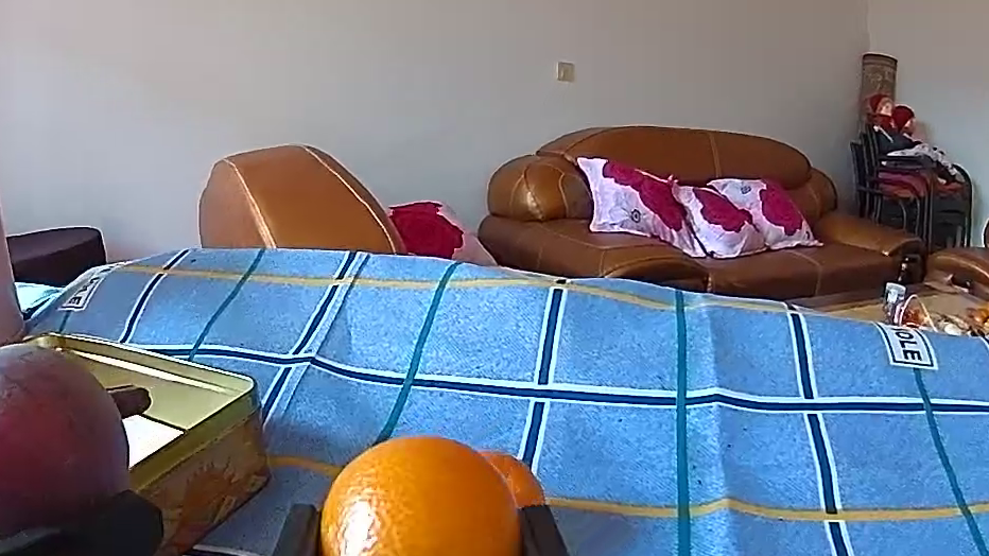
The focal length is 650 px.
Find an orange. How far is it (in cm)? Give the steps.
Position in the image: (419, 517)
Edges: (321, 549), (520, 549)
Apparent size = 520 - 321 = 199 px
Real size: about 3.2 cm
Distance = focal length * real size / apparent size = 650 * 3.2 / 199 = 10.5 cm
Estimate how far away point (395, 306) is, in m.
0.421
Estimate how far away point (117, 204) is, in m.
2.327
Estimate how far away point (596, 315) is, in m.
0.378
